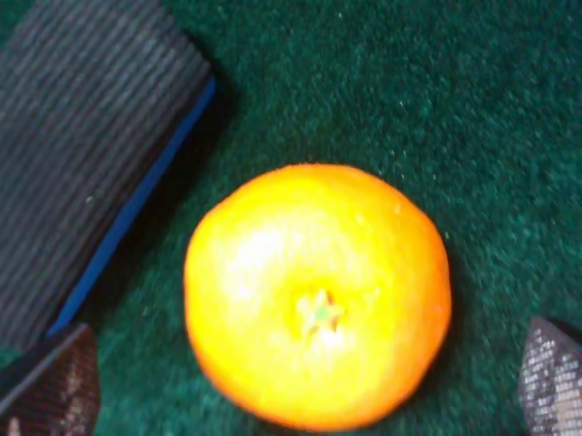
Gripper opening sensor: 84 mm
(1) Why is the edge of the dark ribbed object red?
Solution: It isn't; its edge is blue.
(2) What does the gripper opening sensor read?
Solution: 84 mm.
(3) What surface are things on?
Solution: A dark green, felt-like surface.
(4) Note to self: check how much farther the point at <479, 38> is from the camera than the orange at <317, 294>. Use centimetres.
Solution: 4.9 centimetres
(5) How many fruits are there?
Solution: One.
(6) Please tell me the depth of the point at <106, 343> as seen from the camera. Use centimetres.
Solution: 19.0 centimetres
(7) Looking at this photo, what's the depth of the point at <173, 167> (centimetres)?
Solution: 18.8 centimetres
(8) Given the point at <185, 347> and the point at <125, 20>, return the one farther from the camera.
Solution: The point at <185, 347>
